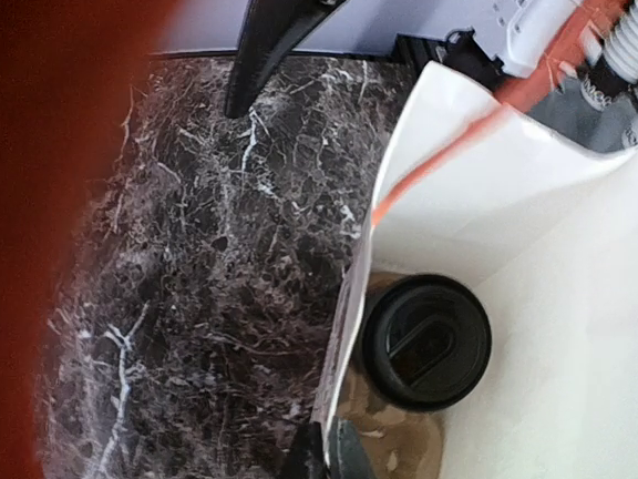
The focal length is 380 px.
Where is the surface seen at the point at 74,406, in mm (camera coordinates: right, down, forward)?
(-234, 161, 289)

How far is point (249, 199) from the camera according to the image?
15.64 inches

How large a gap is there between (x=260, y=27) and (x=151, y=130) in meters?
0.364

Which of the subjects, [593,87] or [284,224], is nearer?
[284,224]

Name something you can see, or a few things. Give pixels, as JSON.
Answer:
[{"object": "takeout coffee", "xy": [426, 343]}]

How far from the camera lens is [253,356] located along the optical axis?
1.091ft

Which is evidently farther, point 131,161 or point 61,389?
point 131,161

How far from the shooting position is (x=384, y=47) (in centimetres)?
57.2

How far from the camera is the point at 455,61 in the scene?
0.350 metres

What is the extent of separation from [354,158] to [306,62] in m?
0.176

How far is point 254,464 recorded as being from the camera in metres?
0.292

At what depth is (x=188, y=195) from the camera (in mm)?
392

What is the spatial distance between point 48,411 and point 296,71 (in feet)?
1.659

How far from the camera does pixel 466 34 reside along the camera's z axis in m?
0.327

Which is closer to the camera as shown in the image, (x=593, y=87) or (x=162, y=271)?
(x=162, y=271)

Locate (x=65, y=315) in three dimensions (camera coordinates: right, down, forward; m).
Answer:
(-0.258, 0.078, 0.324)

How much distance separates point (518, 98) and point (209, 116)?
35.6 centimetres

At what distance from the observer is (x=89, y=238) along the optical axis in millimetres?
360
